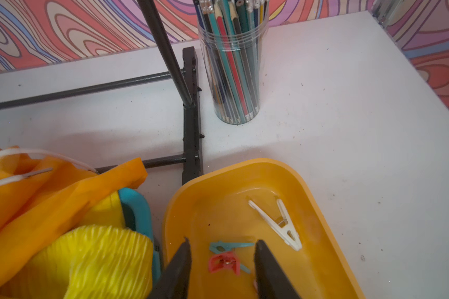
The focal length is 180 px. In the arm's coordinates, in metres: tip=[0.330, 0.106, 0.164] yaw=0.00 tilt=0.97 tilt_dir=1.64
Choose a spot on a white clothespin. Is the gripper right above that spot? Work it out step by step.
White clothespin: at (286, 235)
Where the gripper would land: (235, 252)
Gap right in the image: about 0.066 m
Gap up in the image: about 0.018 m
Image right, in the arm's axes = (cos(yaw), sin(yaw)) = (cos(0.00), sin(0.00)) = (1.000, 0.000)
Image up, in the arm's axes = (-sin(yaw), cos(yaw)) = (0.000, 1.000)
Move = gap right * image right + gap up * image up = 0.066 * (1.000, 0.000) + 0.018 * (0.000, 1.000) = (0.066, 0.018) m
Goal = tip + move = (0.330, 0.106) + (0.066, 0.018) = (0.396, 0.124) m
Distance to move = sqrt(0.066^2 + 0.018^2) = 0.068 m
Lined up (within 0.02 m)? 0.068 >= 0.02, so no
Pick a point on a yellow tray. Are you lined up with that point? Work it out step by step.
Yellow tray: at (254, 163)
Where the gripper would land: (235, 252)
Gap right in the image: about 0.026 m
Gap up in the image: about 0.089 m
Image right, in the arm's axes = (cos(yaw), sin(yaw)) = (cos(0.00), sin(0.00)) = (1.000, 0.000)
Image up, in the arm's axes = (-sin(yaw), cos(yaw)) = (0.000, 1.000)
Move = gap right * image right + gap up * image up = 0.026 * (1.000, 0.000) + 0.089 * (0.000, 1.000) = (0.026, 0.089) m
Goal = tip + move = (0.330, 0.106) + (0.026, 0.089) = (0.356, 0.195) m
Distance to move = sqrt(0.026^2 + 0.089^2) = 0.093 m
Lined up (within 0.02 m)? 0.093 >= 0.02, so no
